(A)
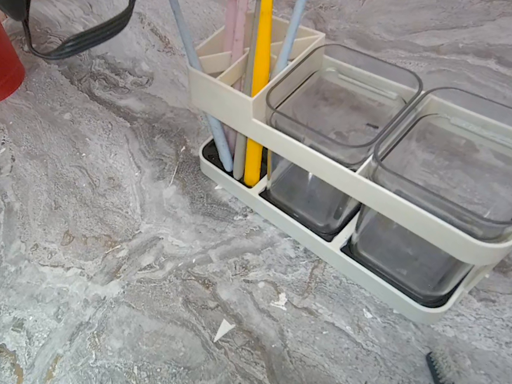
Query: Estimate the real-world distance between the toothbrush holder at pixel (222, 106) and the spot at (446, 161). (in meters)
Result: Around 0.148 meters
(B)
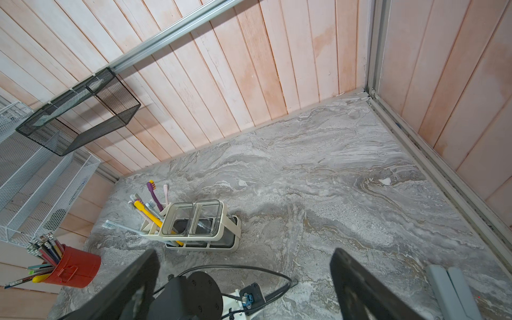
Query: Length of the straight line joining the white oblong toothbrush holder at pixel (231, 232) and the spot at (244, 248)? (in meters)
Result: Around 0.051 meters
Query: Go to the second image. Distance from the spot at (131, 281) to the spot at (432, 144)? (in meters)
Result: Around 0.620 meters
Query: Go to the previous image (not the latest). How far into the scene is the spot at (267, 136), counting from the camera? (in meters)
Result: Around 0.297 meters
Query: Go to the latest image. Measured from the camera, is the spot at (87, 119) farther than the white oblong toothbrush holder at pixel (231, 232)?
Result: Yep
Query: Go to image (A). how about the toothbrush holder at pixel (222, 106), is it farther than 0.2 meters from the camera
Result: Yep
